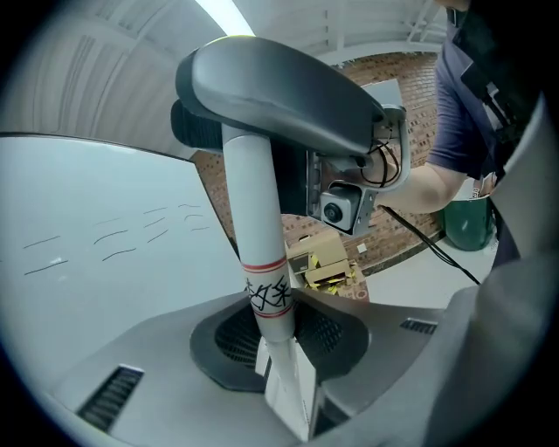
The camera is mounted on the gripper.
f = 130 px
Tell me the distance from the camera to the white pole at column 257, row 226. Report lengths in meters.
It's about 0.062 metres away.
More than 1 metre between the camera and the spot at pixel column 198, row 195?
No.
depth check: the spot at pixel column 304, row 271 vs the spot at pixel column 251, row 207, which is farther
I think the spot at pixel column 304, row 271.
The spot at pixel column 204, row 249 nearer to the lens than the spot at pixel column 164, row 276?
No.
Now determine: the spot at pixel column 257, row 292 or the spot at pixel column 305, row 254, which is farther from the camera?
That's the spot at pixel column 305, row 254.
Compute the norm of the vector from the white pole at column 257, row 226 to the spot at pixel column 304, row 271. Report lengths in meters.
Approximately 1.286 metres.
